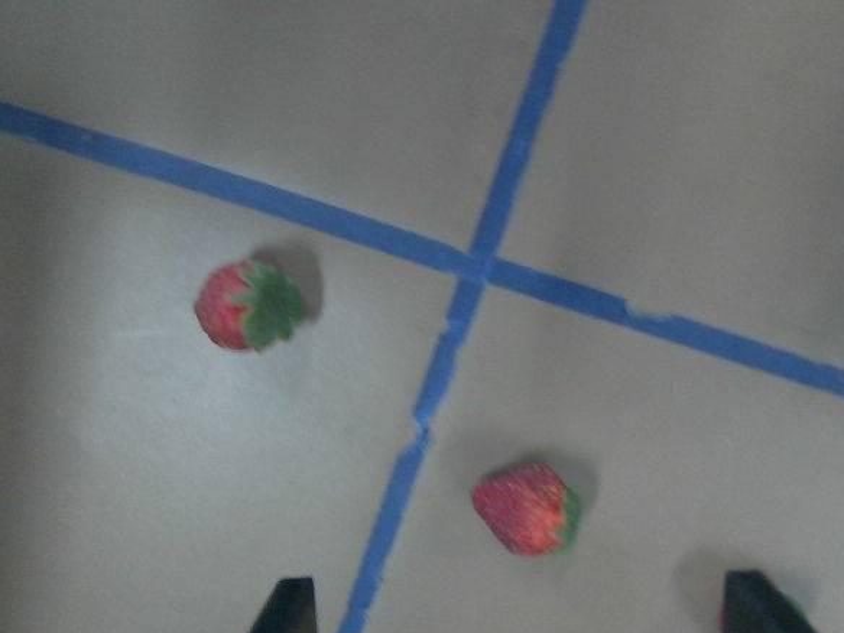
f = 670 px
Input: Looking at the wrist feed, should the fingers be moved up or down to point at the strawberry at pixel column 249, row 304?
Output: Up
Input: What advance is still needed to bring the fingertips level with the strawberry at pixel column 249, row 304? I need it in cm.
Output: 5.5 centimetres
Input: In this wrist-cam shot, is the strawberry at pixel column 249, row 304 on the left or the right side of the fingers?
Output: Left
